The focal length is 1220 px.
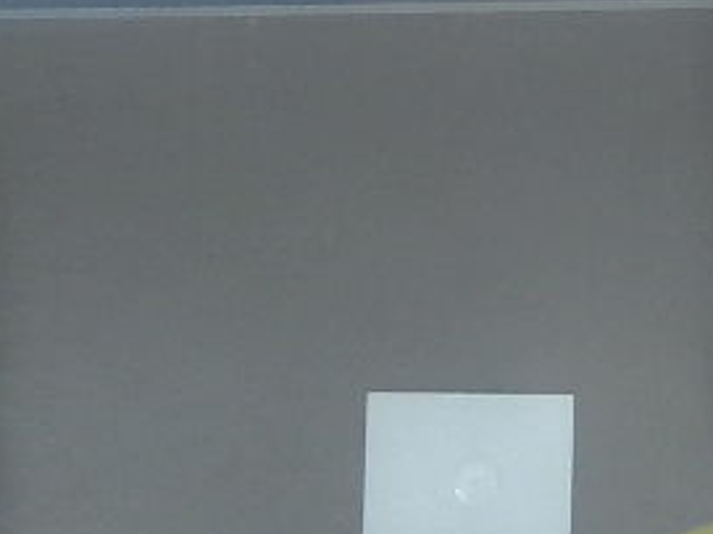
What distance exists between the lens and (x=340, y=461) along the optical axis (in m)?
0.27

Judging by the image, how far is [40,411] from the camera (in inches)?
10.66

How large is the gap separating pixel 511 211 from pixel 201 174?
6.7 centimetres

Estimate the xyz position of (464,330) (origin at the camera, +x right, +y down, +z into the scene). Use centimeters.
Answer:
(2.3, 1.4, 26.4)

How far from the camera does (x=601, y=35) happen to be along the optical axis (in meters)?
0.26

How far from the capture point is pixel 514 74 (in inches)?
10.27

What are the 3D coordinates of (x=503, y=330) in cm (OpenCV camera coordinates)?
(3.2, 1.4, 26.4)

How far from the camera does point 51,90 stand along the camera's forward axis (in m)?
0.27

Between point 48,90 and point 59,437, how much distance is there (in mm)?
73

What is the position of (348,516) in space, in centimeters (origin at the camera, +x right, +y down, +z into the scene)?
(-0.1, 5.3, 26.8)

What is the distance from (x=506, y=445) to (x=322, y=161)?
7.3 centimetres

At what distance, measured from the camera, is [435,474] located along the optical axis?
0.27 m

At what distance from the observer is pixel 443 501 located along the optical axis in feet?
0.87

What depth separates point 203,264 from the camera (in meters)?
0.27

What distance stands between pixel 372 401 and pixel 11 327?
7.7 cm

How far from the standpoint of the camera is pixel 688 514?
0.868ft

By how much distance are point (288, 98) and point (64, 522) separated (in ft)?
0.33
